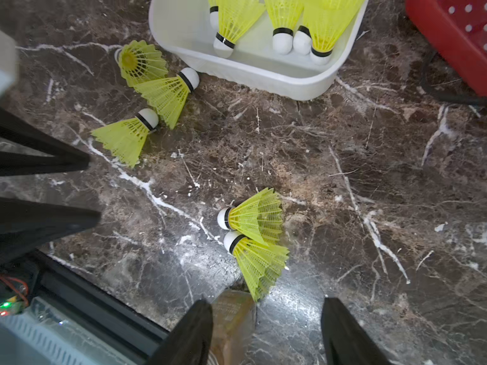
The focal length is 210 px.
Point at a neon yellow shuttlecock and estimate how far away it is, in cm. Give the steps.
Pixel: (121, 136)
Opposite edges: (111, 151), (144, 108)
Span in the image = sqrt((144 - 111)^2 + (151 - 108)^2) = 54 px
Physical span ≈ 7.2 cm
Depth = focal length * physical span / span in the image = 210 * 7.2 / 54 = 28.0 cm
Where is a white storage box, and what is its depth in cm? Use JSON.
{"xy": [180, 33], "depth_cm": 29.9}
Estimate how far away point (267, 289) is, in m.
0.24
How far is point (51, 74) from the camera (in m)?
0.37
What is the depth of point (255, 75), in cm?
23.2
